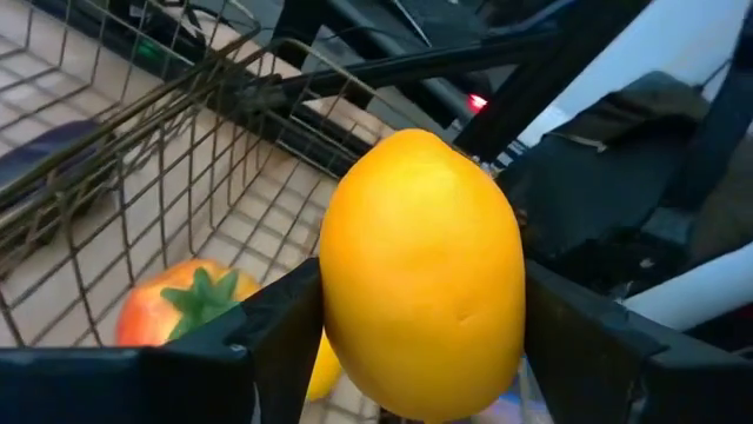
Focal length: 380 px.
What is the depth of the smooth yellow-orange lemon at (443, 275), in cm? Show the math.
True size ≈ 5.0 cm
Endpoints: (322, 275), (522, 275)
Apparent size = 522 - 322 = 200 px
Distance = focal length * true size / apparent size = 380 * 5.0 / 200 = 9.5 cm
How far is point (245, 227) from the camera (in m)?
0.308
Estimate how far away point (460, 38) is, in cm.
81.4
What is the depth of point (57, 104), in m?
0.288
